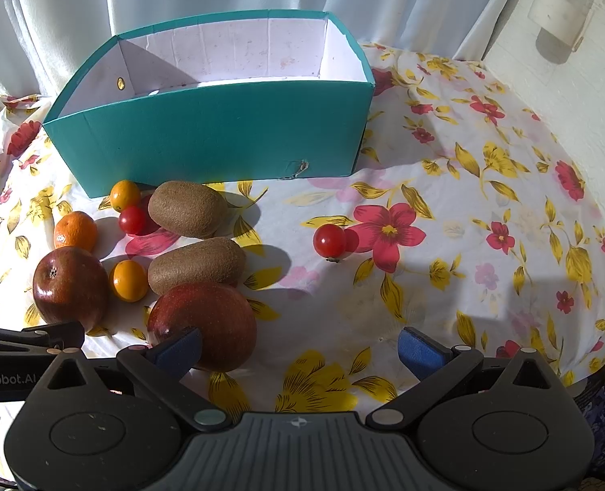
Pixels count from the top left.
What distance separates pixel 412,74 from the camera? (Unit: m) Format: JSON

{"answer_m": 0.421}

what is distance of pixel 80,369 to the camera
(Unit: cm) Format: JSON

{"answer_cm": 6.1}

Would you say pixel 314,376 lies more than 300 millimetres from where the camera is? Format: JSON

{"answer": false}

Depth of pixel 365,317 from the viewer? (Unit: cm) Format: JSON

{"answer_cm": 22.2}

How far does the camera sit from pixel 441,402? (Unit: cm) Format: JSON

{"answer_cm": 6.0}

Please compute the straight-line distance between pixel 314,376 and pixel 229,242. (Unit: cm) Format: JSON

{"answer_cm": 11.2}

